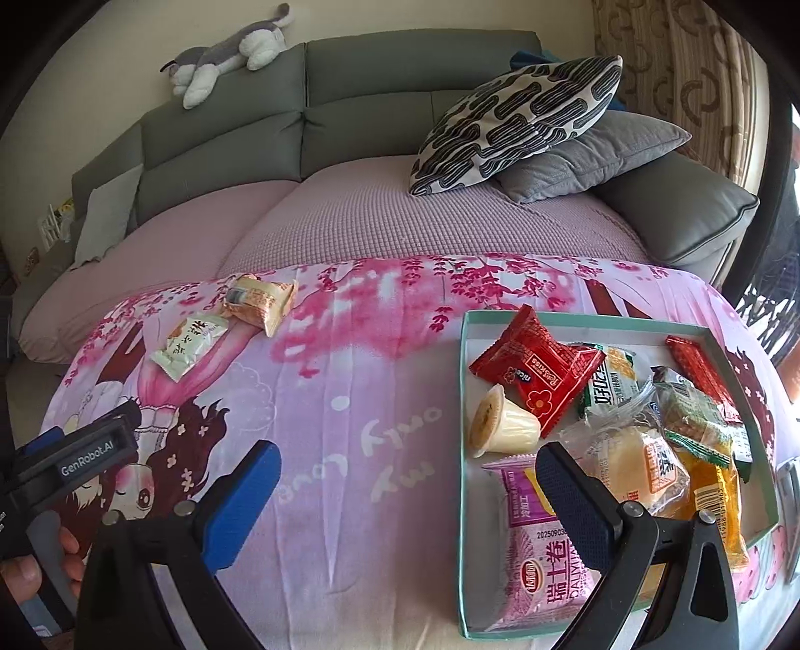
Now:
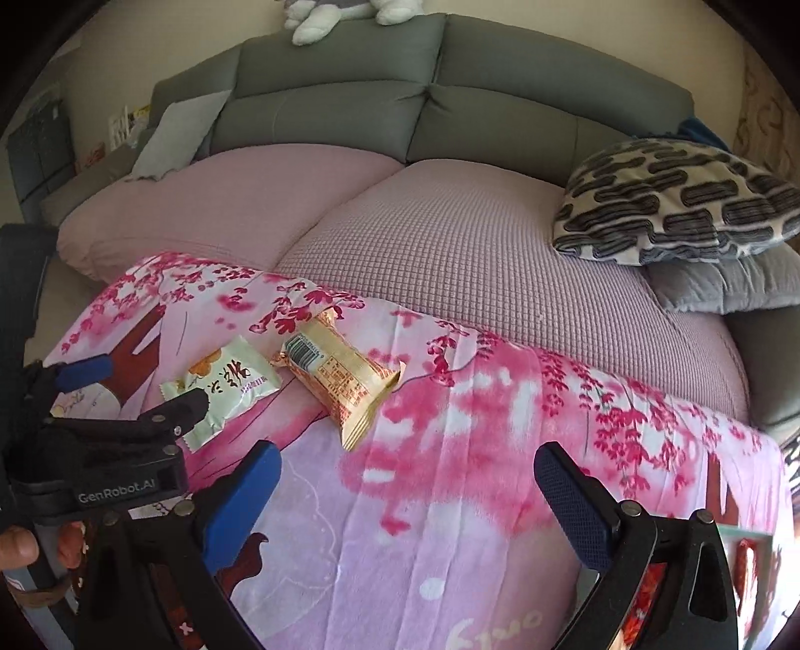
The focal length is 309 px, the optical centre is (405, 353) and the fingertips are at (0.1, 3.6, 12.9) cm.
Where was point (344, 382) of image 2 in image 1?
[260, 296]
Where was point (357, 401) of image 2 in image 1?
[270, 305]
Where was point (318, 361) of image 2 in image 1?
[244, 294]
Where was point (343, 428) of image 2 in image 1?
[266, 324]
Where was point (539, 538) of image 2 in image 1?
[419, 357]
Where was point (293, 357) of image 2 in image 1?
[230, 300]
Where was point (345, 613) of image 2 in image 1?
[283, 438]
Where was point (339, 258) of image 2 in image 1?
[257, 256]
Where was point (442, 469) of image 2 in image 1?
[334, 333]
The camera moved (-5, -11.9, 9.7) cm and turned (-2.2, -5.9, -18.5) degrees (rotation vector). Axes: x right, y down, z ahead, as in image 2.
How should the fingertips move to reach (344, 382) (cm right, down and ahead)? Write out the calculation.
Same point in image 1: (260, 296)
Lens distortion: too large to triangulate
Depth by eye ~ 18.2 cm
Right of the camera = (x - centre x) * depth / focal length = (344 - 405) * 18.2 / 309 = -3.6 cm
Down from the camera = (y - centre y) * depth / focal length = (382 - 353) * 18.2 / 309 = 1.7 cm
Offset = (right, down, depth) - fingertips = (-3.6, 1.7, 18.2) - (0.1, 3.6, 12.9) = (-3.7, -1.9, 5.3) cm
Between the fingers? no
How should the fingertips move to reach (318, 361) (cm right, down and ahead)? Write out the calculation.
Same point in image 1: (244, 294)
Lens distortion: too large to triangulate
Depth by eye ~ 19.1 cm
Right of the camera = (x - centre x) * depth / focal length = (318 - 405) * 19.1 / 309 = -5.4 cm
Down from the camera = (y - centre y) * depth / focal length = (361 - 353) * 19.1 / 309 = 0.5 cm
Offset = (right, down, depth) - fingertips = (-5.4, 0.5, 19.1) - (0.1, 3.6, 12.9) = (-5.5, -3.1, 6.2) cm
Between the fingers? no
